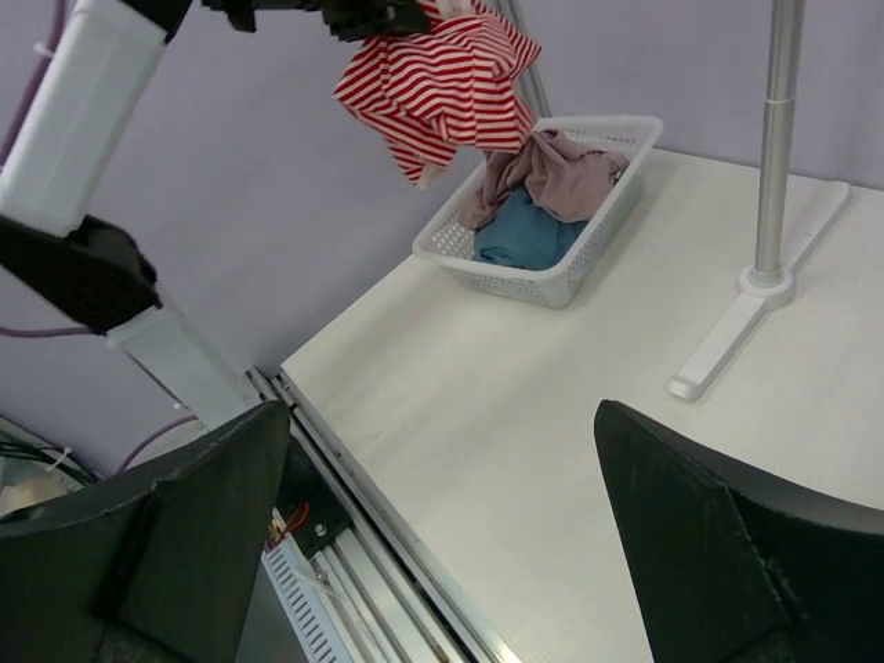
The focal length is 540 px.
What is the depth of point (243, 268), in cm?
85.9
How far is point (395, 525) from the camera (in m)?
0.636
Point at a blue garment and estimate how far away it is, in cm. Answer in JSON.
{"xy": [526, 238], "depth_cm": 75.5}
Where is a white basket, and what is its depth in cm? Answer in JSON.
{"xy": [444, 242], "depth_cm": 83.7}
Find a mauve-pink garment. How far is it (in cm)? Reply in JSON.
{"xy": [569, 176], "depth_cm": 74.1}
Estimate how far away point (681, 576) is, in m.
0.096
